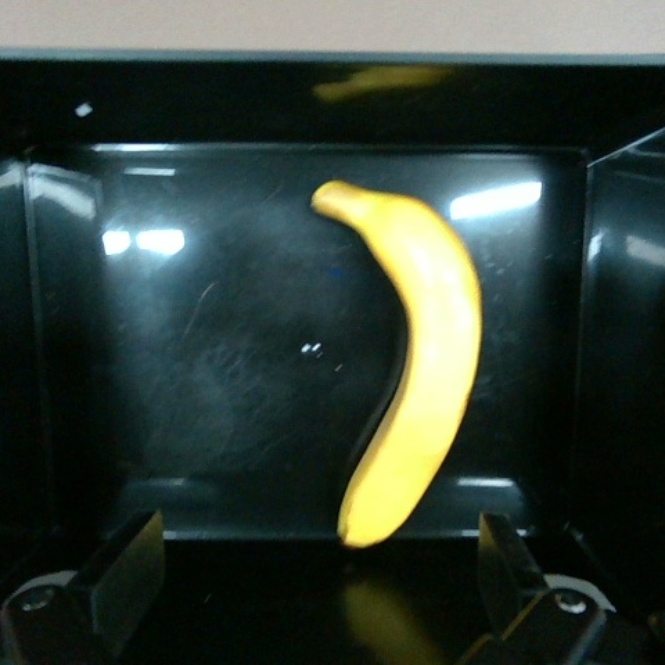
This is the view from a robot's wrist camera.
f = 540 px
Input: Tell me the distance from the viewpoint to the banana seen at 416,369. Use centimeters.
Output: Roughly 26 cm from the viewpoint.
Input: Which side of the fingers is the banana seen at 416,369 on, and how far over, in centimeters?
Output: Estimate: 4 cm right.
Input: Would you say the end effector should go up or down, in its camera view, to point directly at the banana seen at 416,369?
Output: Shift up.
